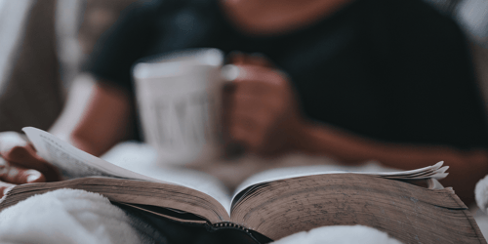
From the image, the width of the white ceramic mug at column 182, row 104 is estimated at 0.084 meters.
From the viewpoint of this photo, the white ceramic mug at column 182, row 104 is 0.300 meters away.
